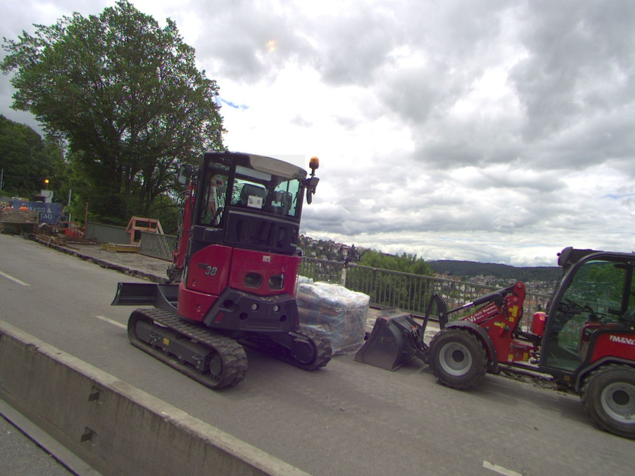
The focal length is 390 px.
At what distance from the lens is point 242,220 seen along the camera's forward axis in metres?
4.52

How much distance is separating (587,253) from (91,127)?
26.7 meters

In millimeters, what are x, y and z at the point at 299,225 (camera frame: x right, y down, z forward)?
(-222, -147, 4737)

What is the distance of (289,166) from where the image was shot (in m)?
4.60

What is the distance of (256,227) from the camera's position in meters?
4.56

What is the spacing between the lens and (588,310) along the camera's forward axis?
4.64 meters

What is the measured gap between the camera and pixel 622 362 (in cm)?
431

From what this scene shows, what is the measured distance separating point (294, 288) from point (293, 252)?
17.3 inches

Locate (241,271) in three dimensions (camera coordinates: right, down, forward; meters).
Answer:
(-0.86, 0.36, 4.45)

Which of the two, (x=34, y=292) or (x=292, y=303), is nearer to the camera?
(x=292, y=303)

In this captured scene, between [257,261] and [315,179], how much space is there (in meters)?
1.21

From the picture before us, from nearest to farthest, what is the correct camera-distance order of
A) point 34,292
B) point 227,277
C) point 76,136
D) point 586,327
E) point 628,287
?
1. point 227,277
2. point 628,287
3. point 586,327
4. point 34,292
5. point 76,136

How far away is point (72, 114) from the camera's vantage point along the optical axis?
2310cm

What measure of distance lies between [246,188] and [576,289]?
411cm

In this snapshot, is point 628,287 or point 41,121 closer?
point 628,287

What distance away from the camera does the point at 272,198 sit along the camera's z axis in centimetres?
576

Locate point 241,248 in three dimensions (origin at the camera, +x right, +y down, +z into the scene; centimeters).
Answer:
(-86, 12, 445)

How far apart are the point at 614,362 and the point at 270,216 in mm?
4305

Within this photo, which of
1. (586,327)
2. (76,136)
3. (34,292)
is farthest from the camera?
(76,136)

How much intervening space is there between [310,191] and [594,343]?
3.81 m

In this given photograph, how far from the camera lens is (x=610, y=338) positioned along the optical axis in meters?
4.50

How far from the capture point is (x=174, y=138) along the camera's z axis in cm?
2642
